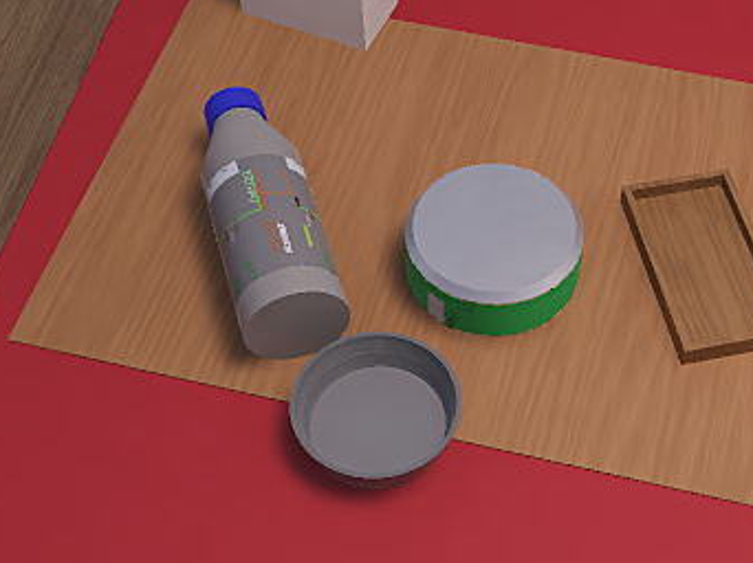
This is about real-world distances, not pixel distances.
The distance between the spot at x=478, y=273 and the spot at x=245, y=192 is 11.5 centimeters.
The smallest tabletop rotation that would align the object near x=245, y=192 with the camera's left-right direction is 75°.
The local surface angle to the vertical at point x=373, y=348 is 14°.
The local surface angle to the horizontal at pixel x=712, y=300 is 0°.
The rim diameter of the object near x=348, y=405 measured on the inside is 7.1 centimeters.
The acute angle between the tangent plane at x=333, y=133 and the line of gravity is 90°.
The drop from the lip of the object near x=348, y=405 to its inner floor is 1.9 centimeters.
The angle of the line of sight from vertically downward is 37°.
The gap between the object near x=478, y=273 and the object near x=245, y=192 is 3.4 centimeters.
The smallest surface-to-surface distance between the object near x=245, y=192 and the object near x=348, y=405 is 0.9 centimeters.
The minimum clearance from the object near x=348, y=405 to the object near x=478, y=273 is 2.3 centimeters.
